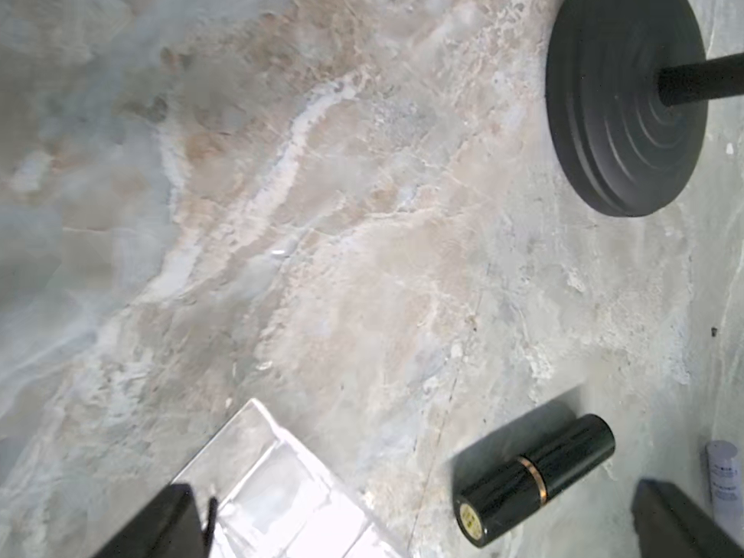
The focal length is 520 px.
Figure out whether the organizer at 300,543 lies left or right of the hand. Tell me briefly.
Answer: Should be left.
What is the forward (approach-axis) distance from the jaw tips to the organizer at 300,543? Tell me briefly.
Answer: 4.1 cm along the approach axis.
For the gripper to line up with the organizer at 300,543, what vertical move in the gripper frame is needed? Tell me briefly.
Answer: Approximately 7.4 cm down.
